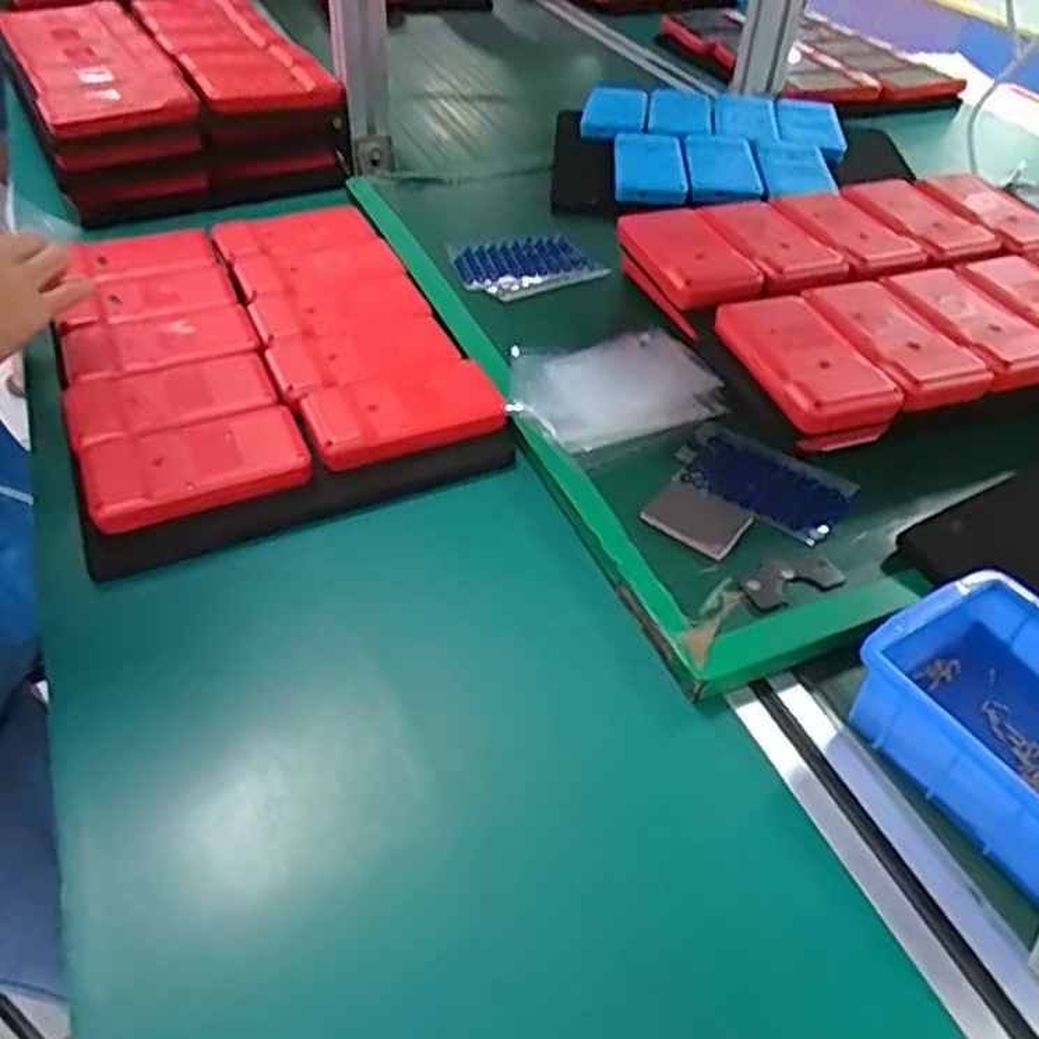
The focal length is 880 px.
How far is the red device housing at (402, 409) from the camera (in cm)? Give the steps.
Endpoints: (309, 436), (496, 389)
Actual span ≈ 12.0 cm
Apparent span = √((496 - 309)² + (436 - 389)²) = 193 px
Depth = focal length · actual span / apparent span = 880 · 12.0 / 193 = 54.7 cm
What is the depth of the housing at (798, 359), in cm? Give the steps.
Endpoints: (745, 302), (877, 433)
Actual span ≈ 11.2 cm
Apparent span = √((877 - 745)² + (433 - 302)²) = 186 px
Depth = focal length · actual span / apparent span = 880 · 11.2 / 186 = 53.0 cm
